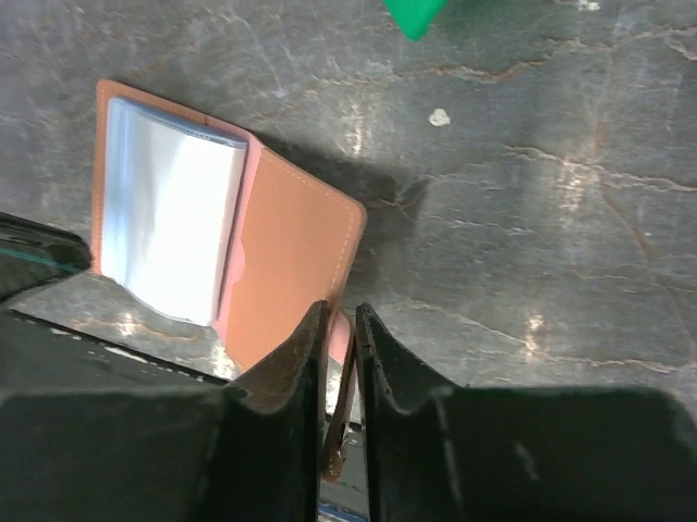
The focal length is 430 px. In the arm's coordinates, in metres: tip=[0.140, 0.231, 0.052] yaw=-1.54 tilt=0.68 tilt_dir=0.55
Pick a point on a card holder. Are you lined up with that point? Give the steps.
Card holder: pixel (296, 227)
Going straight down, the gripper lands at: (376, 275)
Gap right in the image ≈ -0.026 m
Gap up in the image ≈ 0.024 m
Image right, in the arm's axes = (cos(yaw), sin(yaw)) = (cos(-1.54), sin(-1.54)) = (0.031, -1.000)
Image up, in the arm's axes = (-sin(yaw), cos(yaw)) = (1.000, 0.031)
Move = gap right * image right + gap up * image up = -0.026 * (0.031, -1.000) + 0.024 * (1.000, 0.031) = (0.023, 0.027) m
New position = tip + move = (0.140, 0.231) + (0.023, 0.027) = (0.163, 0.258) m
Distance to move = sqrt(0.023^2 + 0.027^2) = 0.035 m
Lined up (within 0.02 m)? 0.035 >= 0.02, so no
